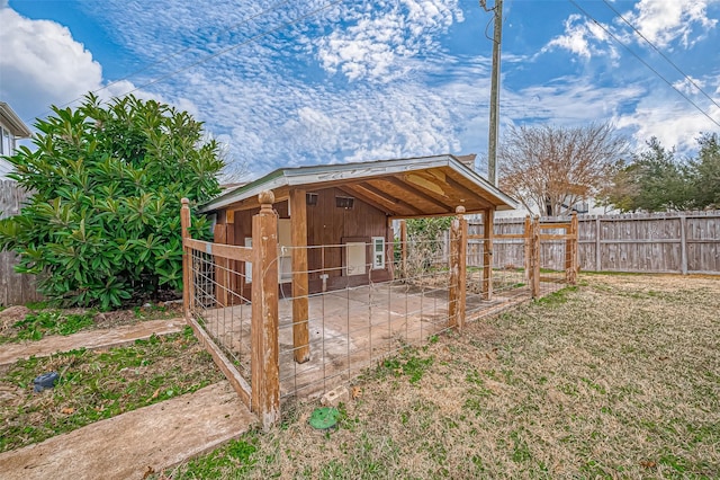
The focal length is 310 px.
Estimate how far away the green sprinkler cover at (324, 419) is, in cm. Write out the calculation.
Edge pixels: (308, 418), (339, 418)
Physical size ~ 20.1 cm
Size in the image = 339 - 308 = 31 px
Distance from the camera = focal length * physical size / size in the image = 310 * 20.1 / 31 = 201.0 cm
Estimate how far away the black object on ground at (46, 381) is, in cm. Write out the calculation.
Edge pixels: (32, 384), (59, 376)
Physical size ~ 22.4 cm
Size in the image = sqrt((59 - 32)**2 + (384 - 376)**2) = 28 px
Distance from the camera = focal length * physical size / size in the image = 310 * 22.4 / 28 = 248.0 cm
